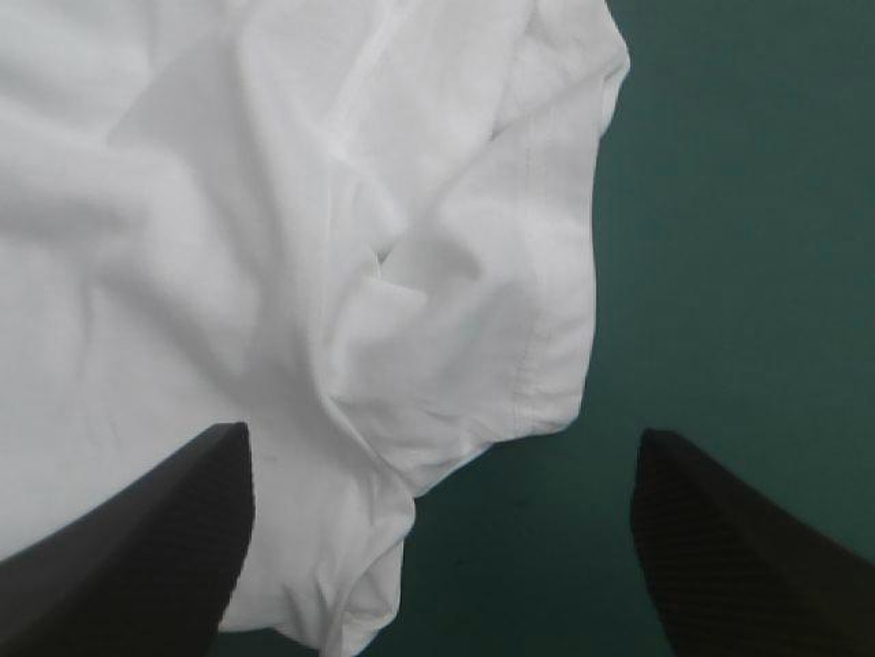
<question>Tell me the horizontal and vertical moves to align the end effector with the white cloth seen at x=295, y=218. Give it in m. Roughly is fine.</question>
<answer>0.05 m to the left / 0.02 m up</answer>
<question>Checking: how far is the white cloth from my camera right now? Give it in m. Roughly is fine.</question>
<answer>0.23 m</answer>
